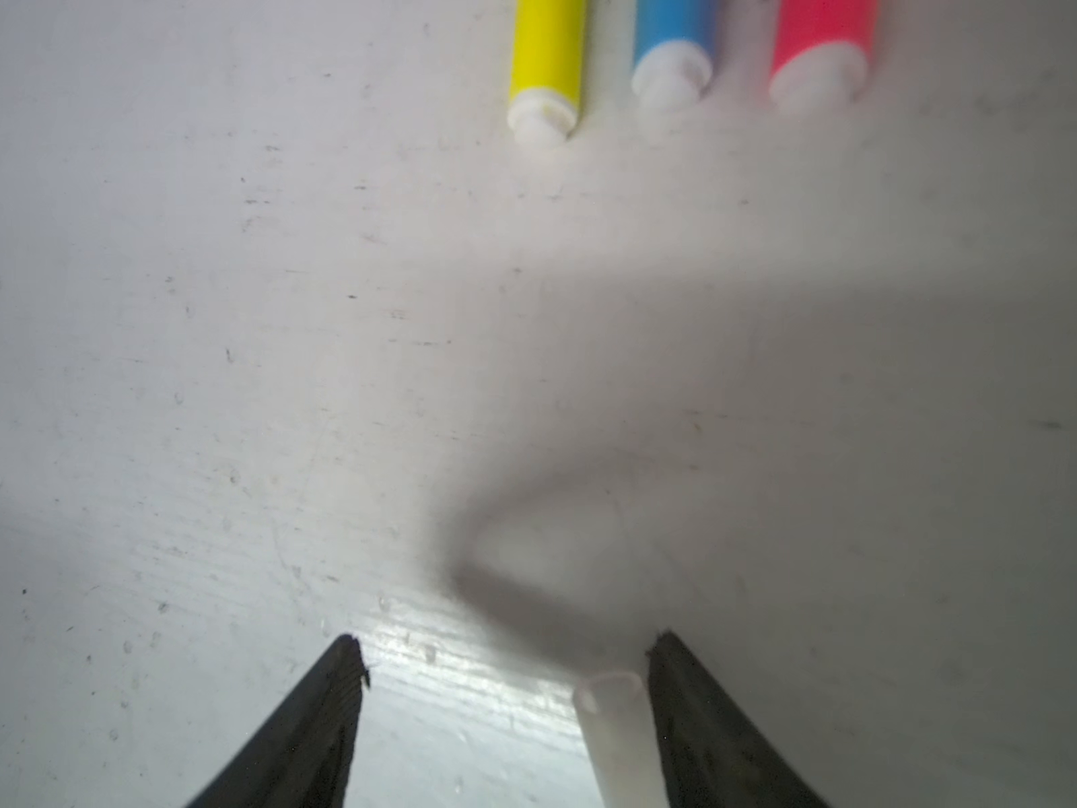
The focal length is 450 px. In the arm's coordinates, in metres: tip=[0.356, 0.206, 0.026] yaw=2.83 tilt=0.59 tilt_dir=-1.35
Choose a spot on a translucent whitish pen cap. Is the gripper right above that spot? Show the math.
Translucent whitish pen cap: at (673, 71)
Spot straight below the gripper: (522, 625)
Offset right in the picture ≈ 0.035 m
Offset up in the picture ≈ 0.108 m
Picture right, in the arm's axes = (cos(yaw), sin(yaw)) = (cos(2.83), sin(2.83)) = (-0.952, 0.307)
Picture up, in the arm's axes = (-sin(yaw), cos(yaw)) = (-0.307, -0.952)
Move = offset right × picture right + offset up × picture up = 0.035 × (-0.952, 0.307) + 0.108 × (-0.307, -0.952) = (-0.066, -0.092) m
Goal = tip + move = (0.356, 0.206) + (-0.066, -0.092) = (0.290, 0.114) m
Distance to move = √((-0.066)² + (-0.092)²) = 0.113 m
Lined up (within 0.02 m)? 0.113 ≥ 0.02, so no
